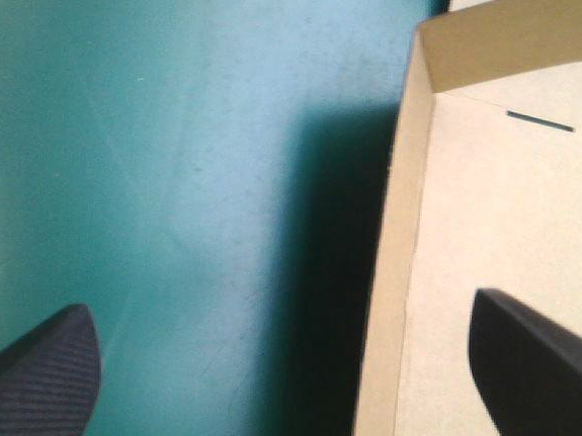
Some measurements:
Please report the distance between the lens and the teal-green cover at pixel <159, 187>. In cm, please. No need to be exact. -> Roughly 27 cm.
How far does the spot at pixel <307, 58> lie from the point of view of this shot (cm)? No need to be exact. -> Roughly 30 cm.
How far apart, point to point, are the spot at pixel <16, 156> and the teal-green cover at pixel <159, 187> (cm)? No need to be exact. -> Roughly 7 cm.
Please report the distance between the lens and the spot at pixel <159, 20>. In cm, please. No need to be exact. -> Roughly 27 cm.
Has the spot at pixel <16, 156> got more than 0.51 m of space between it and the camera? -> No.
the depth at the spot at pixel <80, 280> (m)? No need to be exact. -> Roughly 0.25 m.
